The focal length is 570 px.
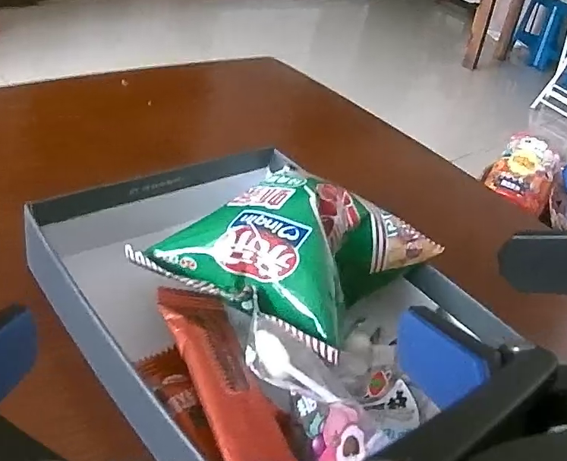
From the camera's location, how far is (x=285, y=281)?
23.5 centimetres

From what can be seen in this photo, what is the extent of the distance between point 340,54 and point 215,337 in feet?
7.616

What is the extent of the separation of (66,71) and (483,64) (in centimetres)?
233.8

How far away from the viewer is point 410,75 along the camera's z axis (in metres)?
2.410

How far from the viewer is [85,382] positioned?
0.237m

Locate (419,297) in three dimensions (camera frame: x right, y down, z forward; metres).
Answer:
(0.076, 0.038, 0.306)

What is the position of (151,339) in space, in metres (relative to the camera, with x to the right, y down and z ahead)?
(-0.063, 0.054, 0.264)

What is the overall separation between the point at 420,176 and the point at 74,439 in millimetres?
371

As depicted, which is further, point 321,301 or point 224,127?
point 224,127

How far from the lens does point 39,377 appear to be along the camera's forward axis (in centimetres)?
23.1

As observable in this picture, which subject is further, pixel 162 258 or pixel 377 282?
pixel 377 282

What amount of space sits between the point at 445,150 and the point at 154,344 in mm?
1715

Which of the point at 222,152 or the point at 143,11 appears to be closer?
the point at 222,152

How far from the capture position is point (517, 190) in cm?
110.5

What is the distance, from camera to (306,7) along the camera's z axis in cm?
300.0

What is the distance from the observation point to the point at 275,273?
23.6 centimetres

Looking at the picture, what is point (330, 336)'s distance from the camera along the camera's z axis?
0.741ft

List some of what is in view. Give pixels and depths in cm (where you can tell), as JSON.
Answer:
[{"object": "grey box", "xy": [79, 289]}, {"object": "green chip bag", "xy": [282, 257], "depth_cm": 23.7}]
